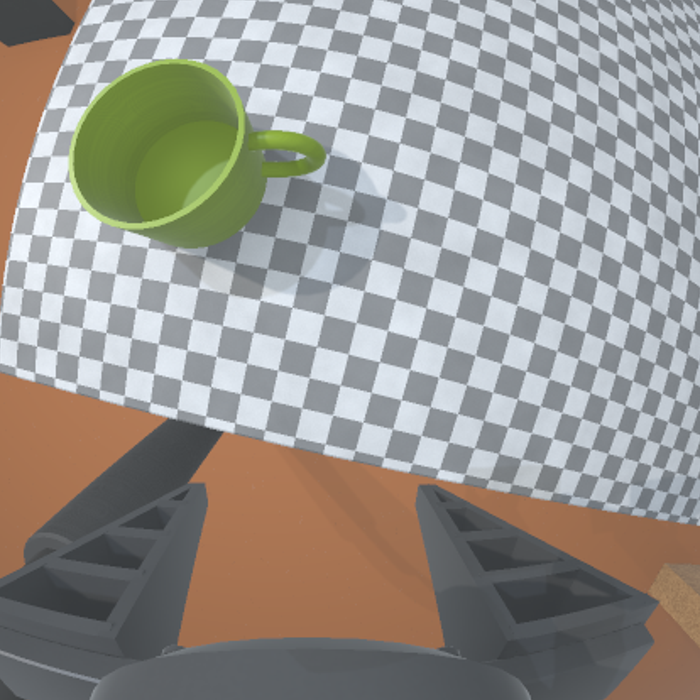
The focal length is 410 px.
Between the mug and point column 521, row 5, the end effector is closest to the mug.
Expressed in the hand's own frame, the displacement to point column 340, row 166 is 0.7 inches to the right, 4.6 inches up and 6.9 inches forward.
Measured along the approach axis, the fingertips are short of point column 210, row 239 by 5.9 inches.
To bring the tool in line with point column 210, row 239, nudge it left.
Relative to where the jaws point in the wrist view, point column 210, row 239 is 2.8 inches up.
